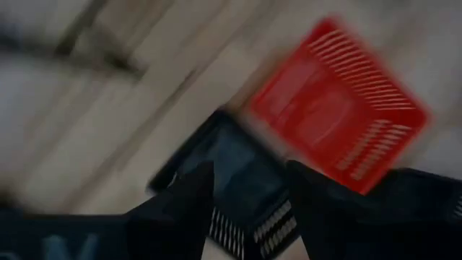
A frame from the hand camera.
[request] When adding a border on one side to centre the red basket at (333,103), which side gets the border, left or right?
A) left
B) right
[reply] B
[request] If this photo were printed and then turned round through a full circle, which side would the red basket at (333,103) be on, right or left?
A) left
B) right
[reply] B
